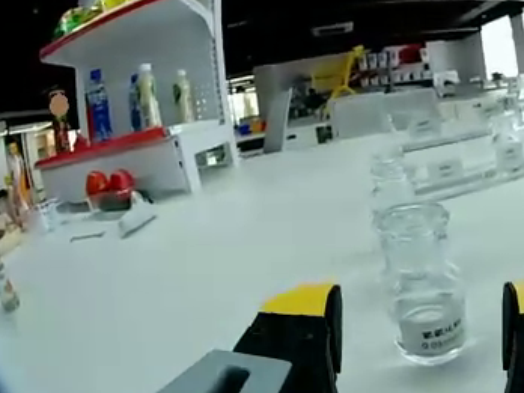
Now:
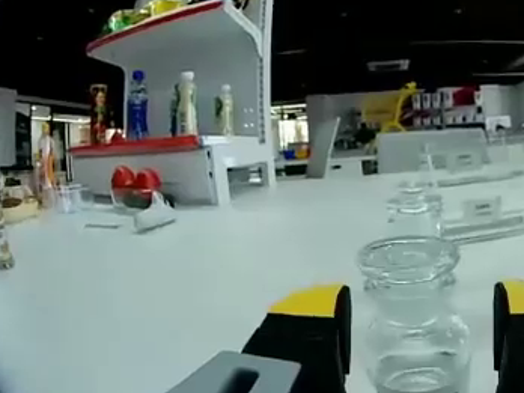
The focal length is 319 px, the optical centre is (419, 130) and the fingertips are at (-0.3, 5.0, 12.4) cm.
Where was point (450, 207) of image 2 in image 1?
[416, 170]
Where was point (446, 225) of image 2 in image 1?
[415, 186]
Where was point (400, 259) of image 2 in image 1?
[404, 222]
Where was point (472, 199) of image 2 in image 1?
[435, 162]
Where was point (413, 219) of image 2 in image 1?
[396, 187]
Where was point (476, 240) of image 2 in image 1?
[443, 197]
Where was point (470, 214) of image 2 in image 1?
[435, 175]
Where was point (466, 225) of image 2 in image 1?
[431, 184]
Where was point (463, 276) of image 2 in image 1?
[449, 230]
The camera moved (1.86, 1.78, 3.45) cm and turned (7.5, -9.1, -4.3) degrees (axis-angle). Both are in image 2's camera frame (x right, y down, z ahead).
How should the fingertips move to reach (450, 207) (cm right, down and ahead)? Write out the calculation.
In image 1: (416, 170)
Lens distortion: too large to triangulate
Depth: about 38.5 cm
Right of the camera: about 3.9 cm
Down from the camera: about 9.5 cm
From the fingertips = (right, down, depth) - fingertips = (3.9, 9.5, 38.5) - (-0.3, 5.0, 12.4) = (4.2, 4.5, 26.1) cm
Would the fingertips close on that exact spot? no
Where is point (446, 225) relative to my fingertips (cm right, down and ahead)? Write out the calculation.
In image 1: (415, 186)
Lens distortion: too large to triangulate
Depth: about 37.6 cm
Right of the camera: about 3.3 cm
Down from the camera: about 11.5 cm
From the fingertips = (right, down, depth) - fingertips = (3.3, 11.5, 37.6) - (-0.3, 5.0, 12.4) = (3.6, 6.5, 25.2) cm
Would the fingertips close on that exact spot? no
